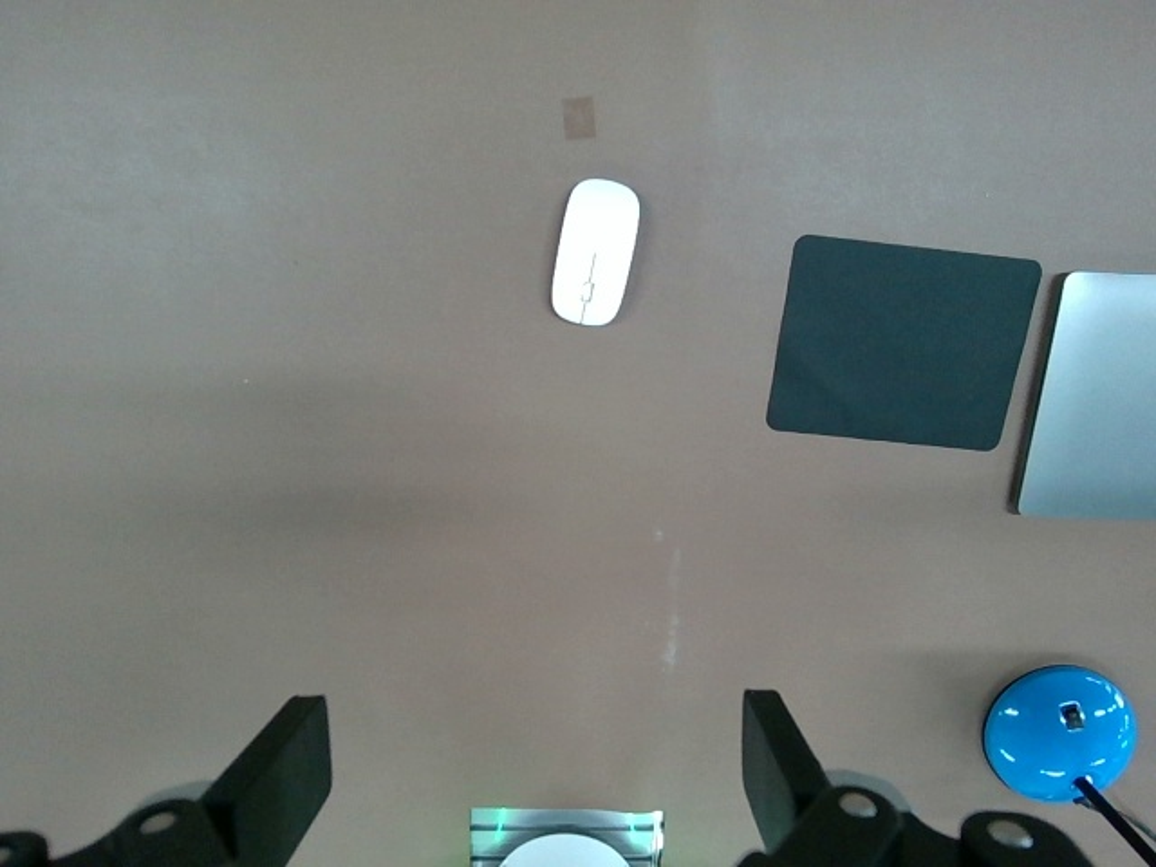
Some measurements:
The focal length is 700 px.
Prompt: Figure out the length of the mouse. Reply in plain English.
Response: Around 11.4 cm, longest side.

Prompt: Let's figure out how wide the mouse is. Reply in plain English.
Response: About 5.8 cm across.

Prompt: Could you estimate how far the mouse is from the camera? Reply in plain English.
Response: It's roughly 54.6 cm from the lens.

